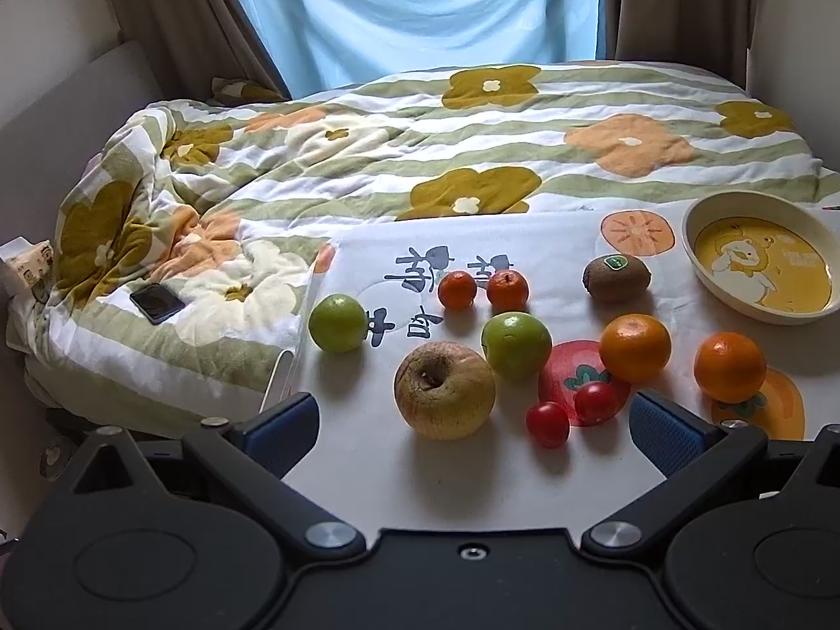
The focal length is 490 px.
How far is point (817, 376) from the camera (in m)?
0.35
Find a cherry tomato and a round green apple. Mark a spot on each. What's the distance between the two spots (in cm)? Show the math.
Cherry tomato: at (547, 426), depth ~ 33.6 cm
Round green apple: at (515, 341), depth ~ 36.7 cm
Gap in the image plane ~ 6.3 cm
Depth gap = 36.7 - 33.6 = 3.1 cm
Straight-line distance = sqrt(gap in the image plane**2 + depth gap**2) = sqrt(6.3**2 + 3.1**2) = 7.0 cm
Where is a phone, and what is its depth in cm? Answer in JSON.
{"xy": [155, 300], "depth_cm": 80.6}
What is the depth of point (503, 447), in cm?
35.1
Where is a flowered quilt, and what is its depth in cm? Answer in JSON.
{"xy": [213, 204], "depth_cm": 103.5}
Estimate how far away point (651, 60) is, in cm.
147.2
